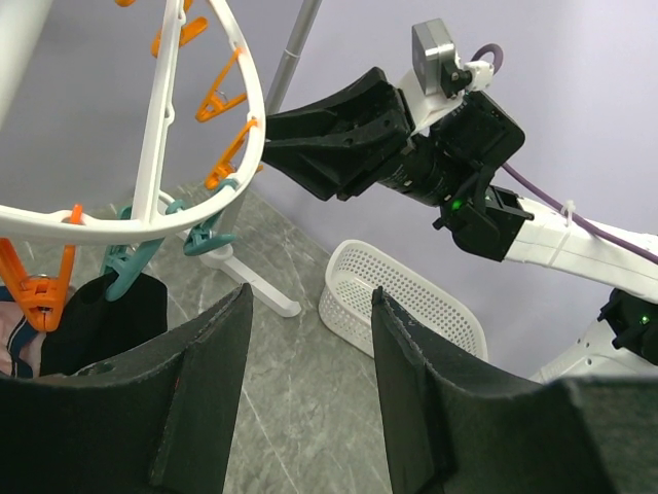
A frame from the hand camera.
[request] Determine whether the surface at 482,192 is positioned at a distance of less than 24 cm from the camera.
[reply] no
[request] Determine whether the surface at 473,321 is positioned at a distance of less than 50 cm from the camera.
[reply] no
[request] Determine whether the surface at 418,211 is positioned at a distance of less than 35 cm from the camera.
[reply] no
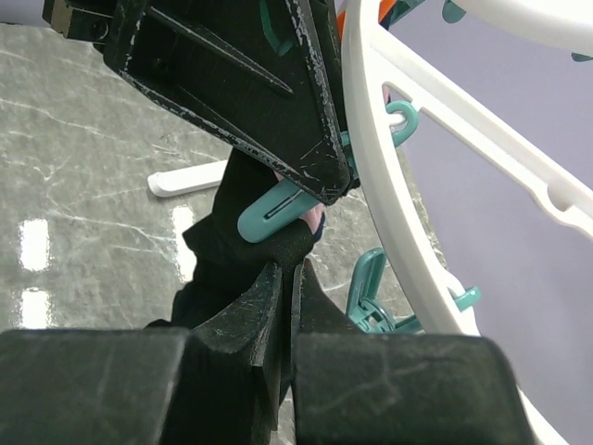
[request] Determine whether the surface at 549,115 is positioned at a distance of less than 36 cm from the camera.
[reply] no
[request] Determine whether the surface at 469,67 is positioned at a distance of less than 30 cm from the camera.
[reply] no
[request] Determine whether the surface at 232,28 is positioned at a distance of less than 9 cm from the camera.
[reply] no
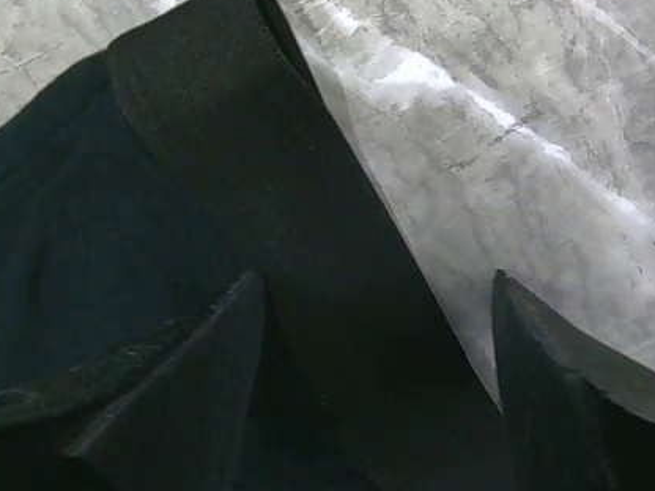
[request] Determine whether the surface at 273,257 is positioned at a distance of less than 10 cm from the camera.
[reply] no
[request] Determine whether the surface at 383,27 is positioned at a distance of less than 30 cm from the camera.
[reply] yes
[request] Determine whether the surface at 392,444 is positioned at a distance of less than 7 cm from the camera.
[reply] no
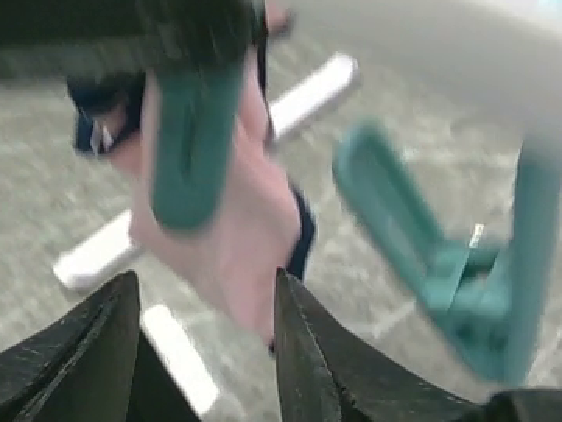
[request] Determine whether the surface at 72,282 is positioned at a distance of less than 100 cm from the camera.
[reply] yes
[request] Determine whether the surface at 221,120 is positioned at a distance of less than 20 cm from the camera.
[reply] yes
[request] Determine whether the surface at 203,17 is positioned at a distance of less than 6 cm from the camera.
[reply] no
